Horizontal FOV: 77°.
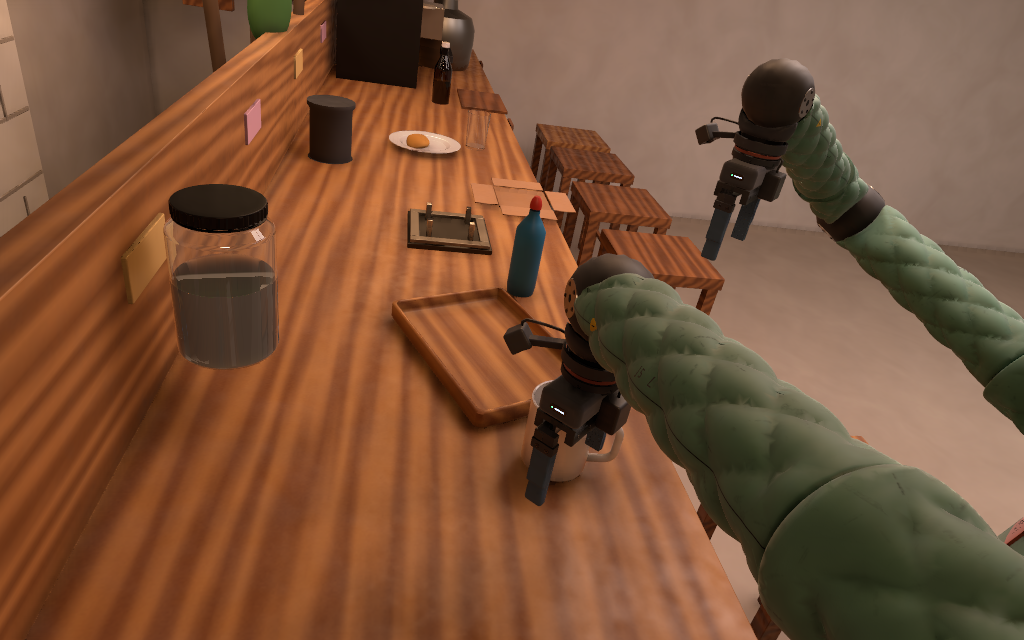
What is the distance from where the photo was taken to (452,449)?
0.852 meters

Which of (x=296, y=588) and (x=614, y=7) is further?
(x=614, y=7)

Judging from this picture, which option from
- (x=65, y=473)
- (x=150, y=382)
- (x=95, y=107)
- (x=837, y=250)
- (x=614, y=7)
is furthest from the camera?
(x=837, y=250)

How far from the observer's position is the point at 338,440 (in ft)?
2.731

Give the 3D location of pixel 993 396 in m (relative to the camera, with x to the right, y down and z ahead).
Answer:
(0.744, 0.118, 0.997)

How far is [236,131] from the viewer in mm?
1184

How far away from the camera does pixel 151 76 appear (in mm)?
4137

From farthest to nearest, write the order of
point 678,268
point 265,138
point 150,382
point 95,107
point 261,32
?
point 95,107, point 678,268, point 261,32, point 265,138, point 150,382

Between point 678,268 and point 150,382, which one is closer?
point 150,382

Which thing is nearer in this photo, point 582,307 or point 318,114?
point 582,307

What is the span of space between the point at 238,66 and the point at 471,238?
22.21 inches

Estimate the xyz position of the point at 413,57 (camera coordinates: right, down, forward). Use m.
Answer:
(-0.394, -1.049, 2.581)

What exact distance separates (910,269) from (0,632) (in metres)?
1.278

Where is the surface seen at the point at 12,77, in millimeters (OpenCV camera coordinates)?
(-1444, -701, 1867)

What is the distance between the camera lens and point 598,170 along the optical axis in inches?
137.85

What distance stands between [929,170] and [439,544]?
5888mm

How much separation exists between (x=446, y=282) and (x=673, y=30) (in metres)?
3.892

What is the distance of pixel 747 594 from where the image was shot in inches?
82.29

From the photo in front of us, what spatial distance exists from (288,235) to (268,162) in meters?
0.295

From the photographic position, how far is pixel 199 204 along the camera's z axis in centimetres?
71.6

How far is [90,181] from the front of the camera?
69.9 cm

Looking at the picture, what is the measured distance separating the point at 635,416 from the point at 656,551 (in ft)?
0.829

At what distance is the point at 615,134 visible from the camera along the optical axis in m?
4.740
